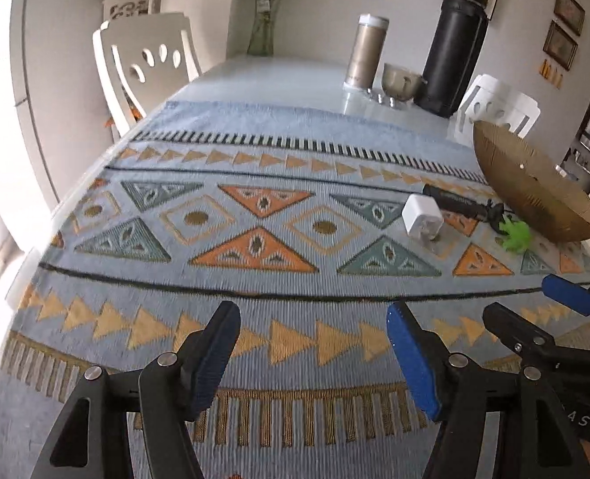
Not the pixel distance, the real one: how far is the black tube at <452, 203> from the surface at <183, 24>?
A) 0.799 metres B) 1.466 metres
A
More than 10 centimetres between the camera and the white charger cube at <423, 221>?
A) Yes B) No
A
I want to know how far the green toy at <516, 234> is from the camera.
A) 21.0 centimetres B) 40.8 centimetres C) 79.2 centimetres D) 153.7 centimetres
A
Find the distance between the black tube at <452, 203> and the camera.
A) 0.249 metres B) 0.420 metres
A
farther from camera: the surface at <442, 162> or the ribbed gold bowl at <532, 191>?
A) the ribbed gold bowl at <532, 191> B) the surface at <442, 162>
B
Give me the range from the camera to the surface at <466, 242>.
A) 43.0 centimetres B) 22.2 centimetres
B
